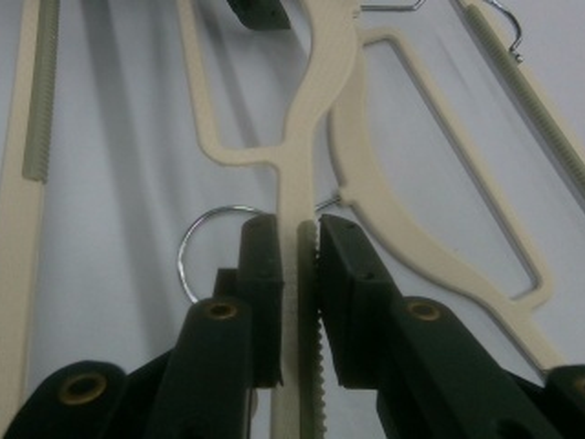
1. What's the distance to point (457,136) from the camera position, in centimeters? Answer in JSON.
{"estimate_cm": 20.1}
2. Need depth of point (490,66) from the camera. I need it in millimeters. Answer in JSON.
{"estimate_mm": 222}
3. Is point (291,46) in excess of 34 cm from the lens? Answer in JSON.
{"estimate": false}
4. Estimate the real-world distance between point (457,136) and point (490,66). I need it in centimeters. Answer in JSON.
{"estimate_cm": 5.3}
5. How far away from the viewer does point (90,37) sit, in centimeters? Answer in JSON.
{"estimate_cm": 17.6}
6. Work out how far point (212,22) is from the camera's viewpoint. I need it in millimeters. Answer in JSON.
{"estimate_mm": 193}
